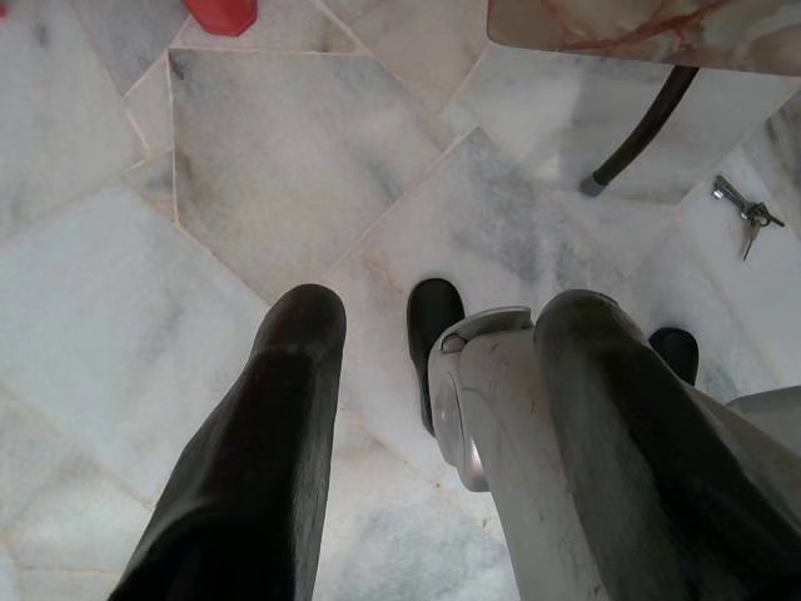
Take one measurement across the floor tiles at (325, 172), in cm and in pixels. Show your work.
Actual size ≈ 30.6 cm
Opposite edges: (175, 172), (424, 172)
Size in pixels = 424 − 175 = 249 px
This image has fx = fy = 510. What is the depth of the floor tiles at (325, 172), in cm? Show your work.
Depth = focal length × actual size ÷ size in pixels = 510 × 30.6 ÷ 249 = 62.7 cm
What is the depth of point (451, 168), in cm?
63.6
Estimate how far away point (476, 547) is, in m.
0.651
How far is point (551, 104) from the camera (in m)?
0.639
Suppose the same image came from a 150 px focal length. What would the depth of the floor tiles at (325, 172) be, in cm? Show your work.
Depth = focal length × actual size ÷ size in pixels = 150 × 30.6 ÷ 249 = 18.4 cm
